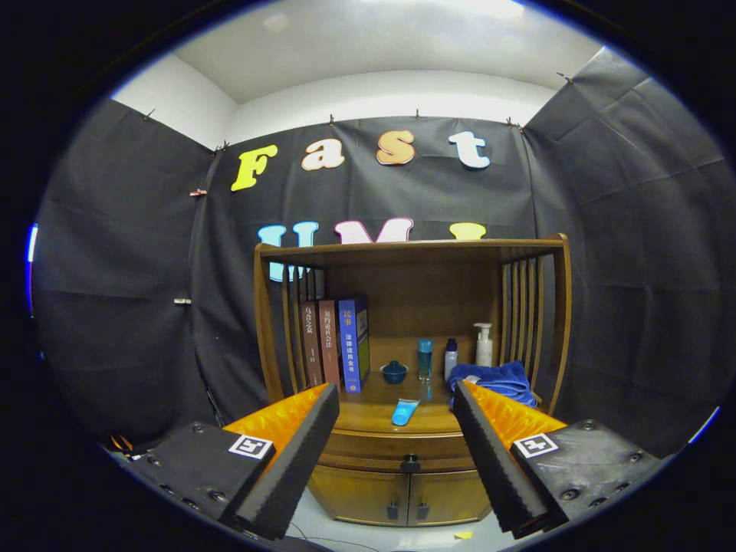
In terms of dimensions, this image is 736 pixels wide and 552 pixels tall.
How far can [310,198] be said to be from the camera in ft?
4.258

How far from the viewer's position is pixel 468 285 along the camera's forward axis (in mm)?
757

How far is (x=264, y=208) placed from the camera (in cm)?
136.4

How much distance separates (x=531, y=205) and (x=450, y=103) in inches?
35.75

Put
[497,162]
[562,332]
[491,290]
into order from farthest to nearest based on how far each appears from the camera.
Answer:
[497,162] → [491,290] → [562,332]

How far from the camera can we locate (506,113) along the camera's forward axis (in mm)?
1059

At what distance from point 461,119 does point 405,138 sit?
0.372 m

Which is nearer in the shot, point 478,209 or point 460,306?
point 460,306

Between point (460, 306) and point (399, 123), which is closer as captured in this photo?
point (460, 306)

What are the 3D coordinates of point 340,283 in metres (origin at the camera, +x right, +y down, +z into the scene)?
(-0.093, 0.028, 0.850)

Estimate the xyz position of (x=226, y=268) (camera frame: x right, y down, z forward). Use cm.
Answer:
(-86.2, -5.9, 135.7)

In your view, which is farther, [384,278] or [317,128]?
[317,128]

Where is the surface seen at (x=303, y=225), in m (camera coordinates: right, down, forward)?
(-0.346, -0.312, 1.293)

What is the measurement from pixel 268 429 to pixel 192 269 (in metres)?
1.761

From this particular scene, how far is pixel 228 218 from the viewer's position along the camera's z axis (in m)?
1.408

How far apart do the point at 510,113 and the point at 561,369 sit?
1.639 m

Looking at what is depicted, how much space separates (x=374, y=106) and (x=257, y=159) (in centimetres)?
85.8

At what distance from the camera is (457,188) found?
1.110 meters

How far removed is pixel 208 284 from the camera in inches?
54.75

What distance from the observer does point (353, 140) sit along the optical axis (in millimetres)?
1258

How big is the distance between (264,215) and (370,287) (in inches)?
36.77

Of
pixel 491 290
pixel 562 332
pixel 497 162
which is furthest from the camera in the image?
pixel 497 162

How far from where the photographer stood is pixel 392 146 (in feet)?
3.945
